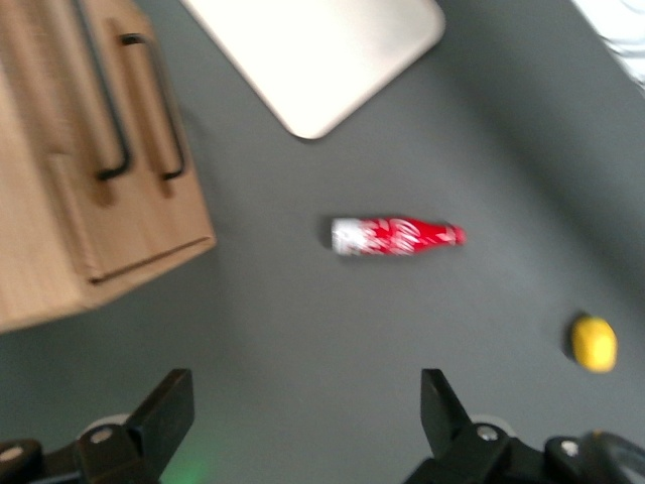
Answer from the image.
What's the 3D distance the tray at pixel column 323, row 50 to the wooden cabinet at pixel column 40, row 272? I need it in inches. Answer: about 18.3 in
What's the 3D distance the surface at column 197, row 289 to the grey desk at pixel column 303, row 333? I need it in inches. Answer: about 7.3 in
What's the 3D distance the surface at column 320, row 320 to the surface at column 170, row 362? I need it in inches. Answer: about 10.2 in
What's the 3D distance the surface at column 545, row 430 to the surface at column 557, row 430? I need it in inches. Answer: about 0.8 in
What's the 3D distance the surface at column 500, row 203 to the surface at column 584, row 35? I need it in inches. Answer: about 10.5 in
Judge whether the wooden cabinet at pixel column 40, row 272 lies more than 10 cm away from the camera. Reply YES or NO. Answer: YES
